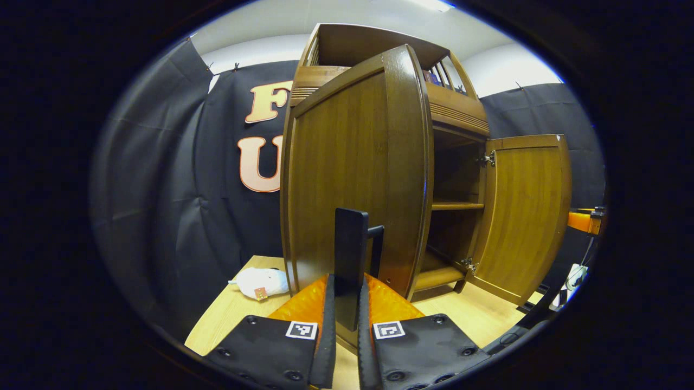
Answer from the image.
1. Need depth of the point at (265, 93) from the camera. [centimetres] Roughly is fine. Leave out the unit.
76
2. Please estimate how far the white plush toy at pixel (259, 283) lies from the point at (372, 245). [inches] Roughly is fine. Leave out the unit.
19
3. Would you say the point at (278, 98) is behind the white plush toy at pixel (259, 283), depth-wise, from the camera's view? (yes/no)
yes
